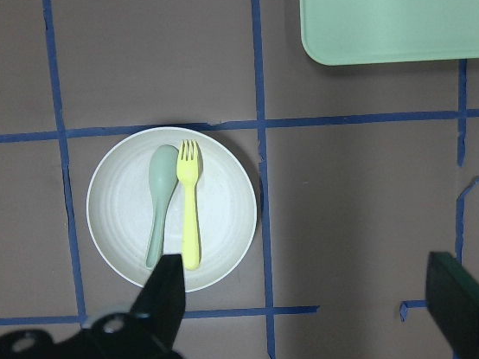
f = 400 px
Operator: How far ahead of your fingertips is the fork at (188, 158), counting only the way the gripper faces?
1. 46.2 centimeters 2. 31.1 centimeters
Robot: 2
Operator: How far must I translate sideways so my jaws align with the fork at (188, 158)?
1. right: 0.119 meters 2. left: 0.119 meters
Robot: 2
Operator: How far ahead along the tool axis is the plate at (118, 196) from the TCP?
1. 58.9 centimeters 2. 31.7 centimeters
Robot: 2
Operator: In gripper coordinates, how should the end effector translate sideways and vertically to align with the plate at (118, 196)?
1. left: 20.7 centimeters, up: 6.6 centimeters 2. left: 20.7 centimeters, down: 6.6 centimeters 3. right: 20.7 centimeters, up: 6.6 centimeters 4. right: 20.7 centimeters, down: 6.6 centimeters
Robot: 2
